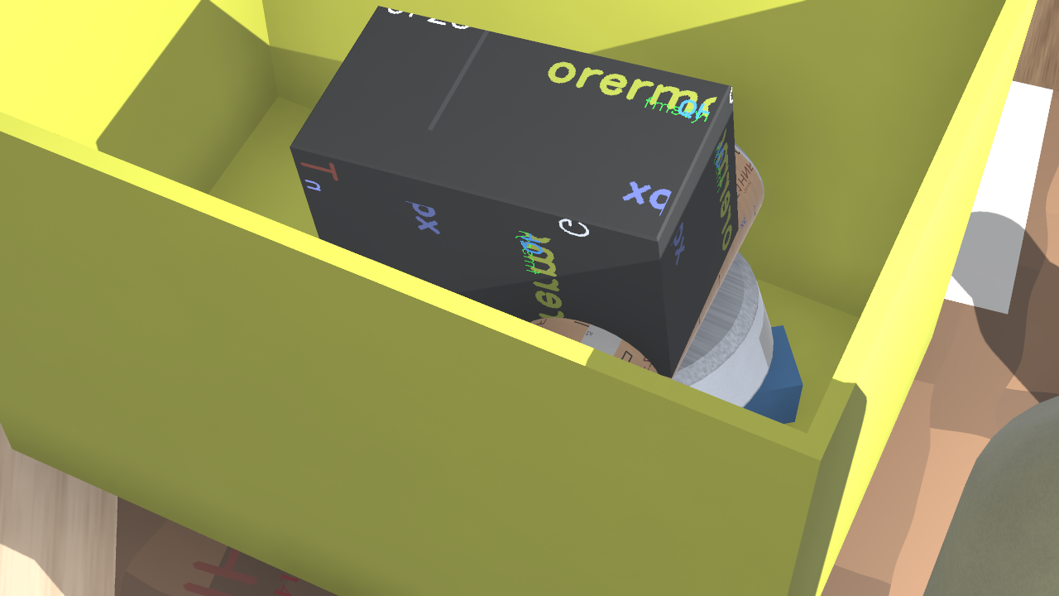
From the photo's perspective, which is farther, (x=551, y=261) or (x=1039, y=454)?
(x=551, y=261)

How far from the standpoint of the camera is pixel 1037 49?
6.773 ft

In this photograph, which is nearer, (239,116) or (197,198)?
(197,198)

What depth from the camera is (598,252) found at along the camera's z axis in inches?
23.43

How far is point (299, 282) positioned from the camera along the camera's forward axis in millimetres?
532

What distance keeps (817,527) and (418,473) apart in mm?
123

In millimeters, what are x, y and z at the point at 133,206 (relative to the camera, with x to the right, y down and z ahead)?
(-111, -26, 541)

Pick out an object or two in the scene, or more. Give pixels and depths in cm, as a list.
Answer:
- box (527, 176): 59.9 cm

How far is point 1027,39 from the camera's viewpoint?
207.3cm

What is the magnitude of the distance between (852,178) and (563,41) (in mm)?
118

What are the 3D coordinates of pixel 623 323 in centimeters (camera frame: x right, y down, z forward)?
(3.0, 0.8, 62.1)

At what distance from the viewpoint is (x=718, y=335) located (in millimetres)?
680

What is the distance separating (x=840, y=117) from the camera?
680 millimetres

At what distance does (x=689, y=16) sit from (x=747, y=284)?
98 mm

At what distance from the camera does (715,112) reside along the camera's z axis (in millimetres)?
606

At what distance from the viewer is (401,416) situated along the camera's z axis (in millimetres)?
567

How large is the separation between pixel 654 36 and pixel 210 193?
0.706ft
